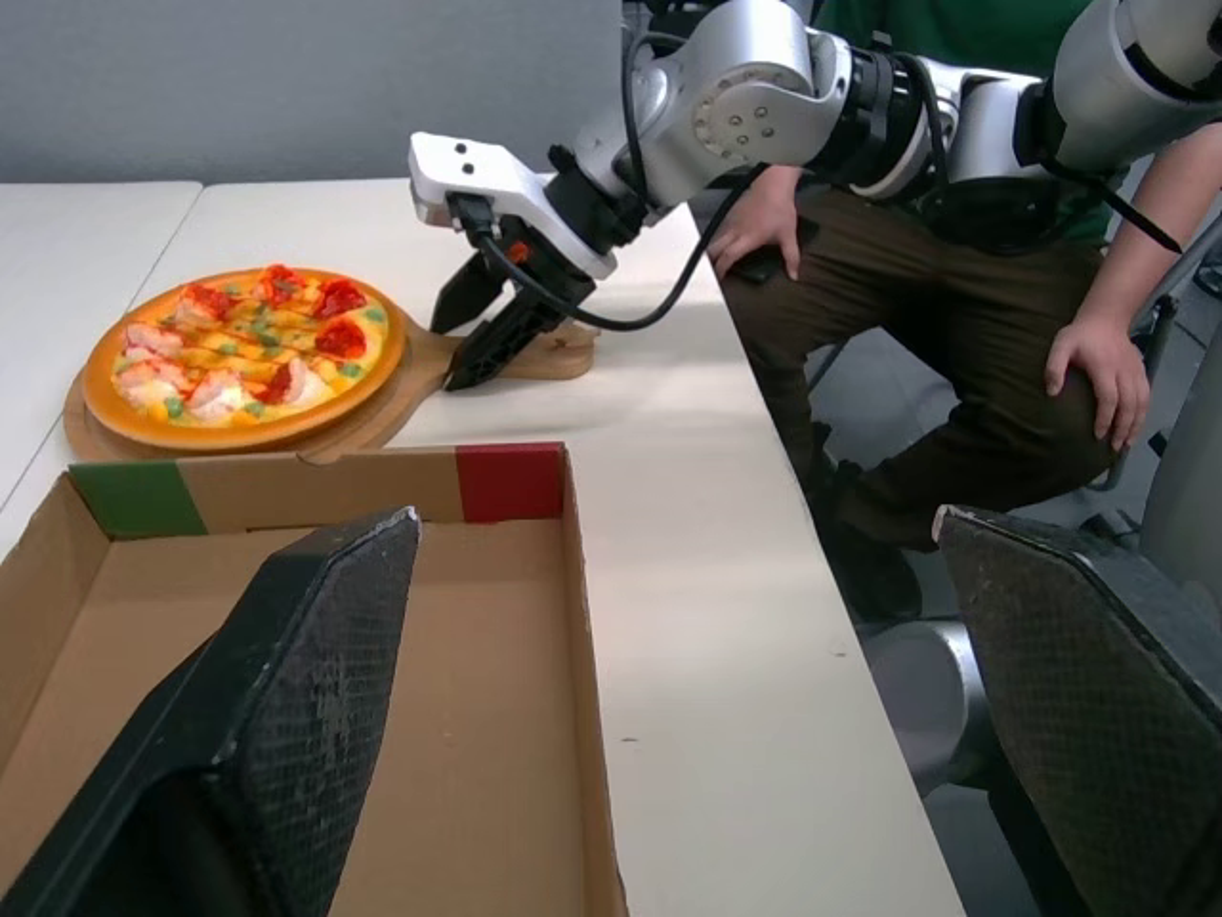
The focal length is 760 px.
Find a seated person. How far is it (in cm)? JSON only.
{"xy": [955, 323], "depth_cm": 91.0}
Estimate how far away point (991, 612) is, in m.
0.088
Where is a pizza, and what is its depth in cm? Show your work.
Pixel: (237, 356)
Opposite edges: (87, 373), (403, 343)
Span in the image = √((403 − 87)² + (373 − 343)²) = 317 px
Physical span ≈ 16.3 cm
Depth = focal length × physical span / span in the image = 760 × 16.3 / 317 = 39.1 cm
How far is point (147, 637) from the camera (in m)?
0.306
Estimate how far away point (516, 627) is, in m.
0.317
